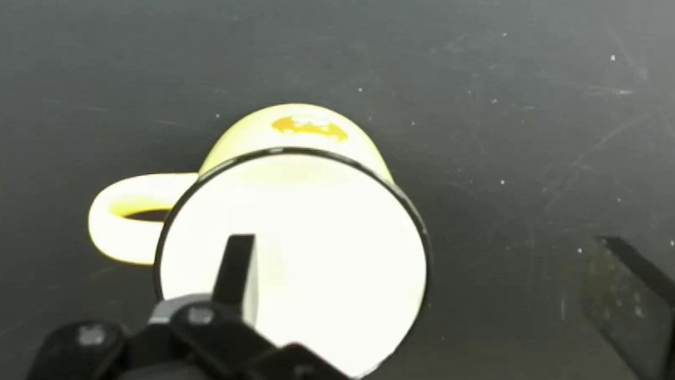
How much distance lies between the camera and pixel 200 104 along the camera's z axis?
273 millimetres

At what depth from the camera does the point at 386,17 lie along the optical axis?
264 mm

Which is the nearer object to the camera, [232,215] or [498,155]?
[232,215]

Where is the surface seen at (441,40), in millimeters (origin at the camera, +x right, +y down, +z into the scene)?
(45, -65, 269)

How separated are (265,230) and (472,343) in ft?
0.572

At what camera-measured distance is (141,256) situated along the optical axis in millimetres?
213

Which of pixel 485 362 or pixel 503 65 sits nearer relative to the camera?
pixel 503 65

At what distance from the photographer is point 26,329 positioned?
31.1 centimetres

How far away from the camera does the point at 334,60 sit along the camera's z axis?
0.882ft

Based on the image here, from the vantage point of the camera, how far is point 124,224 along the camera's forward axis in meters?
0.215

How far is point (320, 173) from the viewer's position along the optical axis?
19.4 cm

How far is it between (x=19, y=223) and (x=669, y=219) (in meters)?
0.317

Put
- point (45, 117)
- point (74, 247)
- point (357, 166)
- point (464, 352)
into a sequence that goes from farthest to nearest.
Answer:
point (464, 352) → point (74, 247) → point (45, 117) → point (357, 166)

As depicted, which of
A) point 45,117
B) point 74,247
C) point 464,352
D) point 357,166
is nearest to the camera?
point 357,166

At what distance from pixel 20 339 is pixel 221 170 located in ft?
0.642

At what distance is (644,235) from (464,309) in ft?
0.312

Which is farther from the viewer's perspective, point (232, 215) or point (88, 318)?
point (88, 318)

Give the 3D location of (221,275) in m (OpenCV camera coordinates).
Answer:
(-0.025, 0.019, 0.132)

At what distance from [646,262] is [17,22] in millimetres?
252

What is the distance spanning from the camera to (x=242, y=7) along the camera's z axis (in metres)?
0.259

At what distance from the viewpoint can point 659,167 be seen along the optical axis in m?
0.296

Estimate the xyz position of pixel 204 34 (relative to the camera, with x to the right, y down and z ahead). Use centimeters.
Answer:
(-5.8, -6.7, 26.2)

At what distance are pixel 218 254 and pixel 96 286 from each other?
134mm
